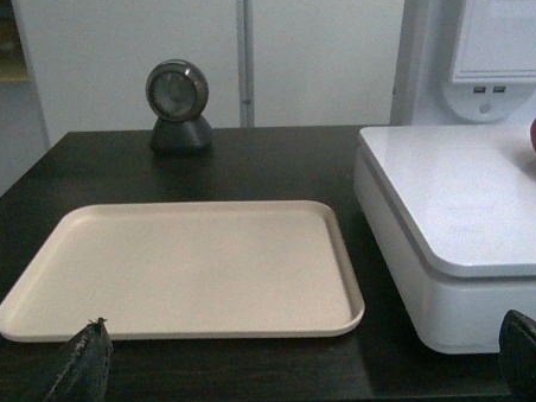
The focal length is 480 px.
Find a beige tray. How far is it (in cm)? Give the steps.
Location: (178, 270)
Edges: (23, 273), (351, 267)
Apparent span = √((351 − 23)² + (273 − 267)²) = 328 px
True span ≈ 30.7 cm
Depth = focal length × true span / apparent span = 480 × 30.7 / 328 = 44.9 cm
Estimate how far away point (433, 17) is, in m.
0.562
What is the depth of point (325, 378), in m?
0.346
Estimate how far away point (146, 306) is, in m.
0.416
